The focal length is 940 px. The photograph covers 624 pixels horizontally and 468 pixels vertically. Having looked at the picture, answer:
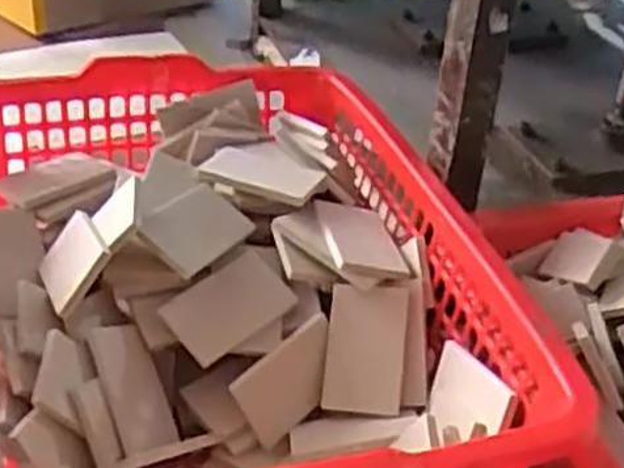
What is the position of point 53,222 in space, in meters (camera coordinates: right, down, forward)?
(-0.202, -0.009, 0.726)

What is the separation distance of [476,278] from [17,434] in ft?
1.025

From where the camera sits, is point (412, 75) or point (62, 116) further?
point (412, 75)

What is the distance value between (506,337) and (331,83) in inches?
13.70

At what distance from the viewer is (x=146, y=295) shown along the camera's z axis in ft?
2.190

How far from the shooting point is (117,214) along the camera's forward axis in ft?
2.213

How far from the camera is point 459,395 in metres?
0.603

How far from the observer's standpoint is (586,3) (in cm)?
127.8

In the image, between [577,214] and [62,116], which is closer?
[577,214]

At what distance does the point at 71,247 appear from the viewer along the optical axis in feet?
2.210

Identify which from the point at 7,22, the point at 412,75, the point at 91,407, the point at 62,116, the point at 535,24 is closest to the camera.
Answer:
the point at 91,407

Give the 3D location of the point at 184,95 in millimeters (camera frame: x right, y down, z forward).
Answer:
(-111, -120, 813)

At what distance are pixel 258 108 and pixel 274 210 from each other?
172mm

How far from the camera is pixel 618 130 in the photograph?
0.904 metres

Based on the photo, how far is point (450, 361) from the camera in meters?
0.626

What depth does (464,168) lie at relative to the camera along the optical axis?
0.738 metres

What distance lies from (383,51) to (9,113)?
48.0cm

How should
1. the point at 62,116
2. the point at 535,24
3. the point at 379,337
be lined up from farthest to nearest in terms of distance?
the point at 535,24, the point at 62,116, the point at 379,337

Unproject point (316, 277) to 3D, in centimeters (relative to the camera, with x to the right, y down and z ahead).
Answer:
(0.3, 3.2, 68.3)

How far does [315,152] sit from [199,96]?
117 mm

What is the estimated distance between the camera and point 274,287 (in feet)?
2.237

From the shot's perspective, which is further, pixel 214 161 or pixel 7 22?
pixel 7 22

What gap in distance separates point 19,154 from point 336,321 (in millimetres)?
315
